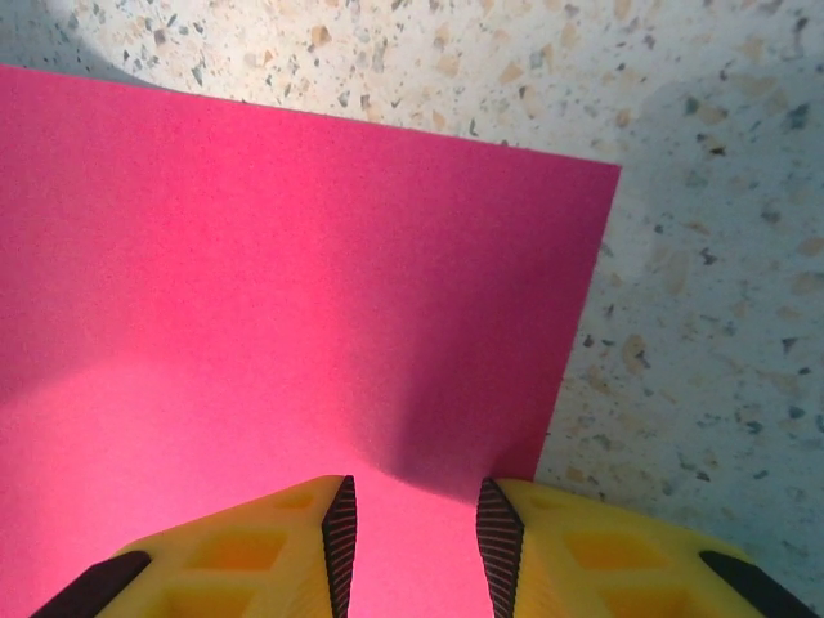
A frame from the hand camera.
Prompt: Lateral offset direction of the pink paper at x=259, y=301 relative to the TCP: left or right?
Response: left

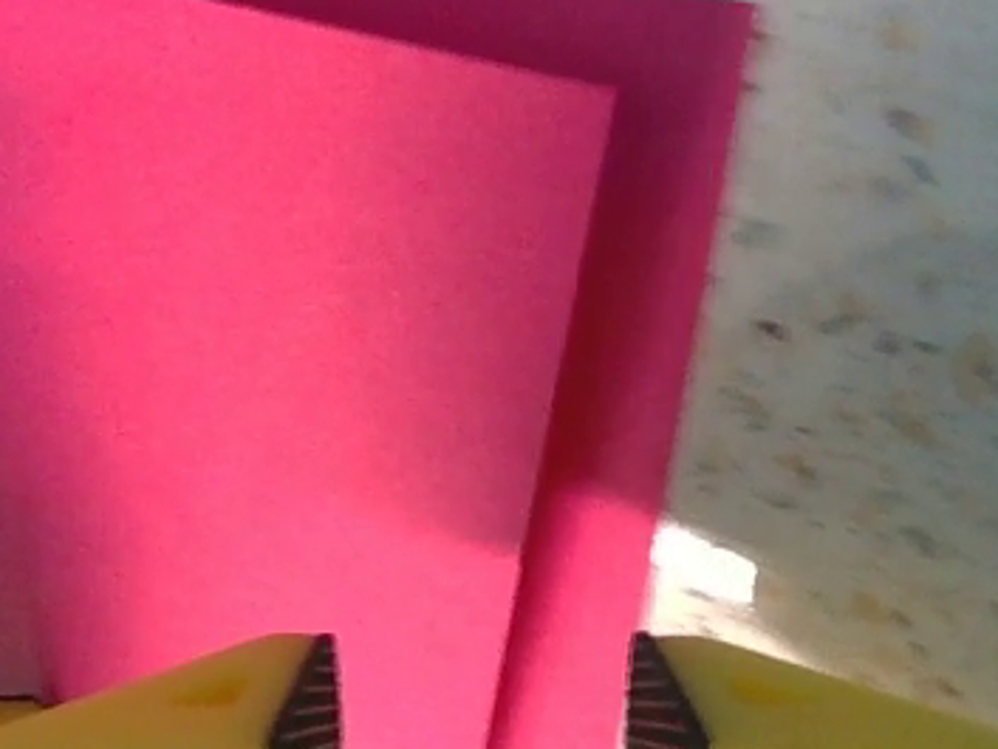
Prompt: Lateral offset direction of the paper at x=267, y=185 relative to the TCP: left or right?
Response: left

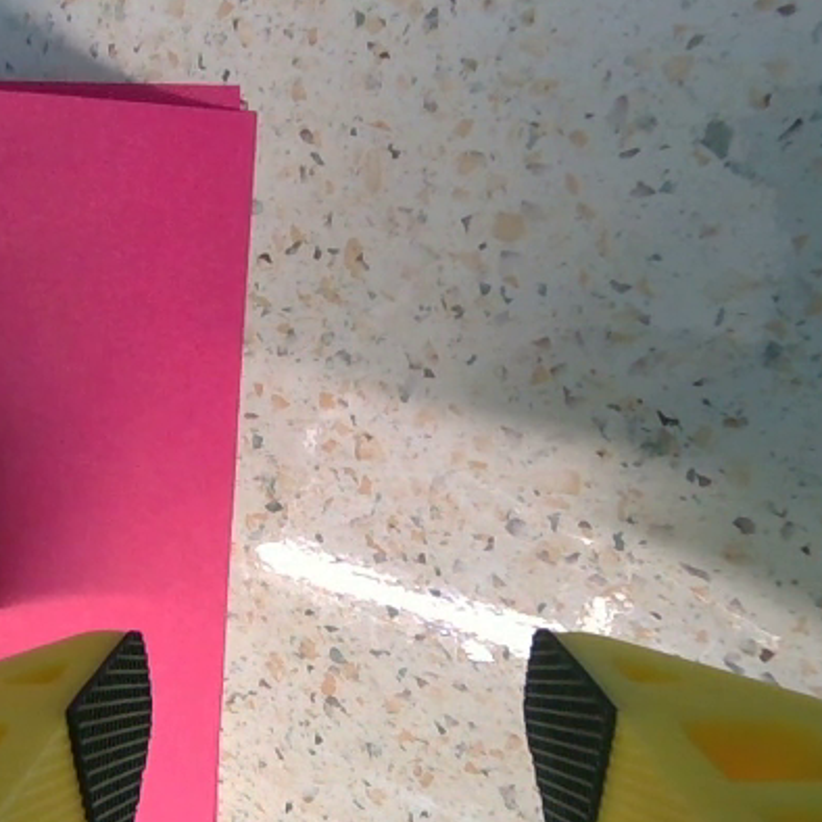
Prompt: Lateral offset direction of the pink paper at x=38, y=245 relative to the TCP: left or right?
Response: left

